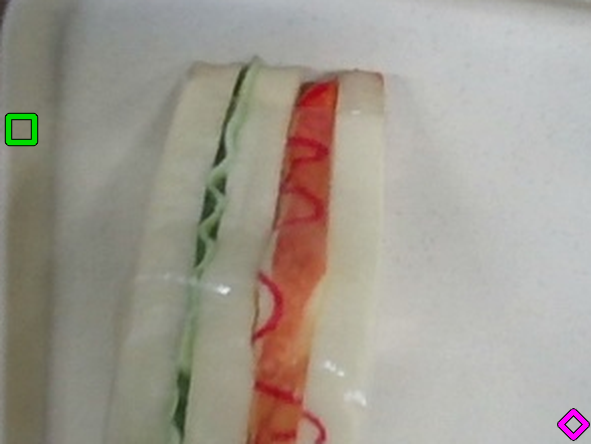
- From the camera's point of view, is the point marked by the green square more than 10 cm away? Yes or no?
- Yes
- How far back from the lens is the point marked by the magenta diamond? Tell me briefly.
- The point marked by the magenta diamond lies at roughly 22.9 cm from the camera.
